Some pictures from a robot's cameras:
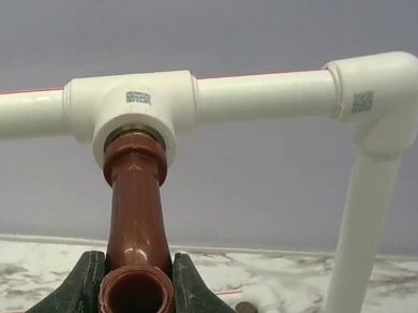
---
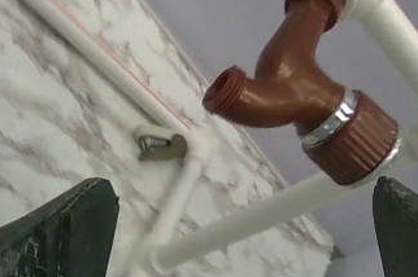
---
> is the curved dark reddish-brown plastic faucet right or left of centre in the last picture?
right
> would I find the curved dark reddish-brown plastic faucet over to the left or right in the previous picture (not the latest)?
left
